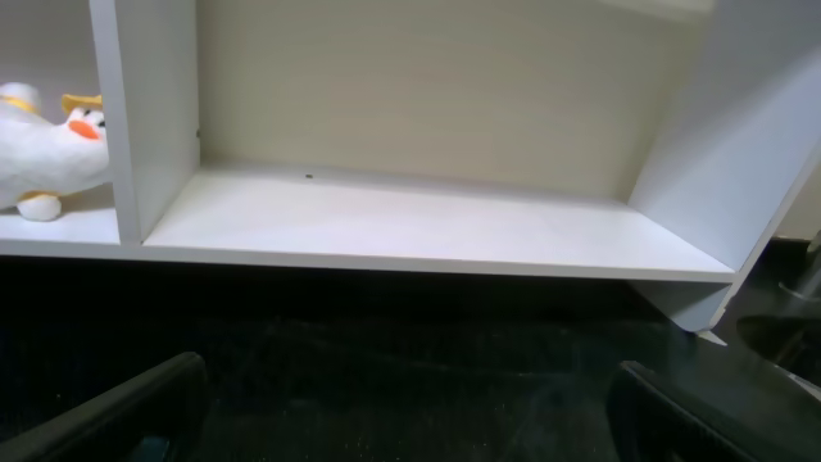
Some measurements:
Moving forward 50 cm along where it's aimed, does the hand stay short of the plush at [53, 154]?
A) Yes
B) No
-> B)
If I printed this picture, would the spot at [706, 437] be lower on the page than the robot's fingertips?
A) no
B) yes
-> B)
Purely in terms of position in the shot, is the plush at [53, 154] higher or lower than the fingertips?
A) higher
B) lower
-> A)
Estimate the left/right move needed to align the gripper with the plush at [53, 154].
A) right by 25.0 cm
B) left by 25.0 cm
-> B)
